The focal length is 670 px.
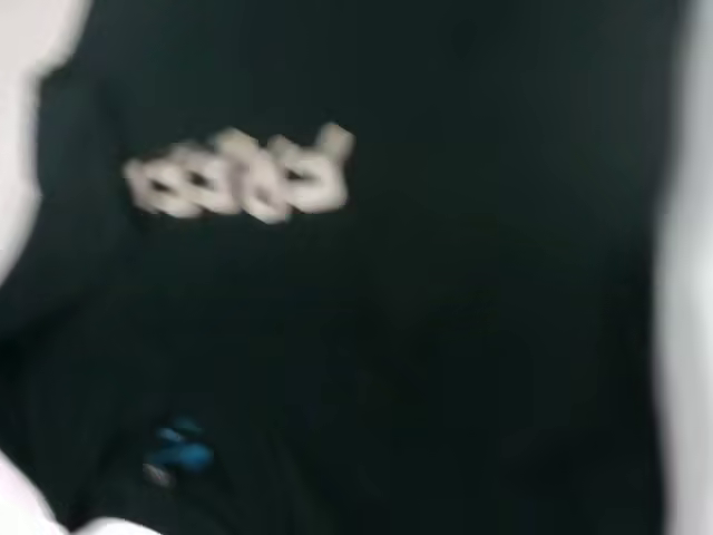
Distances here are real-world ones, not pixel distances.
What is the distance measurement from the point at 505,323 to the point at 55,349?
350mm

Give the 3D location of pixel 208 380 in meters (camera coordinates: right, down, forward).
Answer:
(-0.087, 0.063, 0.383)

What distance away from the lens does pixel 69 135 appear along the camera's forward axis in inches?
20.71

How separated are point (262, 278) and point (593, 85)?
0.197 m

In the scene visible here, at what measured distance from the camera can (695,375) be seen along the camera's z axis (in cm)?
23.3

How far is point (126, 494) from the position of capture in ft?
1.300

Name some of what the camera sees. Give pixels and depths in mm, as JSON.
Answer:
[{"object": "letters", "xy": [240, 176], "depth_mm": 401}]

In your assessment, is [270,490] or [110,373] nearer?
[270,490]

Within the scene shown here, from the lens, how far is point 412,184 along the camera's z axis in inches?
12.79

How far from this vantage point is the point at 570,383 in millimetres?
258

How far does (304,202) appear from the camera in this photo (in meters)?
0.368

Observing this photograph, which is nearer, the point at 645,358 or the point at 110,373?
the point at 645,358

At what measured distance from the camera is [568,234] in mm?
270

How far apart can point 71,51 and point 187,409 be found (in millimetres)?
383

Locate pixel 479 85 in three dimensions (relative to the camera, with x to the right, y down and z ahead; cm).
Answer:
(5.4, -8.5, 31.5)

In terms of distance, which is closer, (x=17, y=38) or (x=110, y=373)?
(x=110, y=373)

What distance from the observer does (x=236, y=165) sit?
1.328 feet

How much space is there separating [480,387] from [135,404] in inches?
9.29
